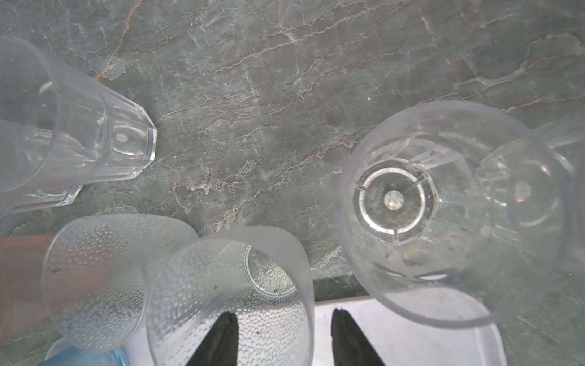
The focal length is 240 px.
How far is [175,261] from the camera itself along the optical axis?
0.107m

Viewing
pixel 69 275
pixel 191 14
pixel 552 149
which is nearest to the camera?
pixel 69 275

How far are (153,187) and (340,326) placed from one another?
202 millimetres

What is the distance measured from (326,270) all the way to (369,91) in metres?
0.135

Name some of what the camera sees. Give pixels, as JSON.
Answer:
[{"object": "frosted glass", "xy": [237, 307]}]

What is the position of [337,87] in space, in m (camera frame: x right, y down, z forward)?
(0.035, -0.070, 0.193)

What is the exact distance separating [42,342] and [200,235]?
20.8 centimetres

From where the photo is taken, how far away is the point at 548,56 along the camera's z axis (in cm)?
17.2

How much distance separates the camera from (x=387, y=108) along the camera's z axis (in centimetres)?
18.7

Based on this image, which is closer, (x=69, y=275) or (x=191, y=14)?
(x=69, y=275)

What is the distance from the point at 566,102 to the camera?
170mm

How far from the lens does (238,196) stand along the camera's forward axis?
205 millimetres

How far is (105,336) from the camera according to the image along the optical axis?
0.140 metres

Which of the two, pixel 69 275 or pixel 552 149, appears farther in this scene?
pixel 552 149

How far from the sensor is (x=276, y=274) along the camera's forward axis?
19.9 centimetres

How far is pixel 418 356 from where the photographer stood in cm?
17.9

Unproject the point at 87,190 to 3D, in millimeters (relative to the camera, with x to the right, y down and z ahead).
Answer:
(-201, 7, 230)

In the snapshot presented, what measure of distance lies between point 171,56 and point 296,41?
4.49 inches
